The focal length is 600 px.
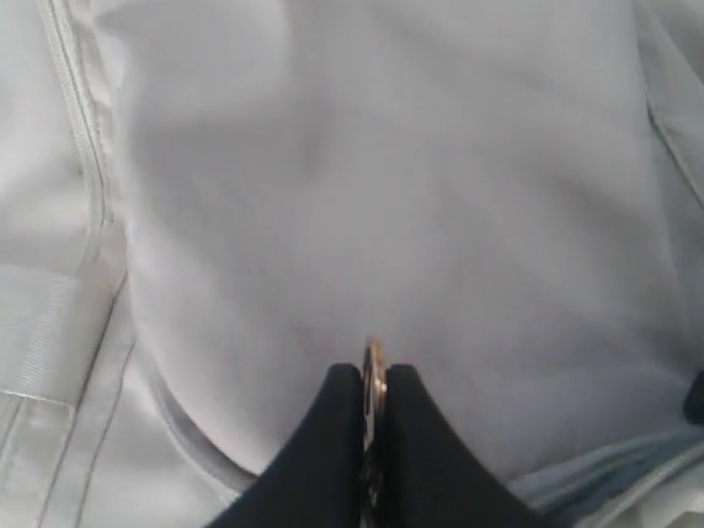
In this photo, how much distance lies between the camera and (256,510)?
0.072 meters

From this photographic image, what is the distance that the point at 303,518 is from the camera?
6.9cm

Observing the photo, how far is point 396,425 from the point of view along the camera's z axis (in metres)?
0.093

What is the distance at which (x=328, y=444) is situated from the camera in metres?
0.086

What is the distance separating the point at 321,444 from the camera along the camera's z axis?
8.7 centimetres
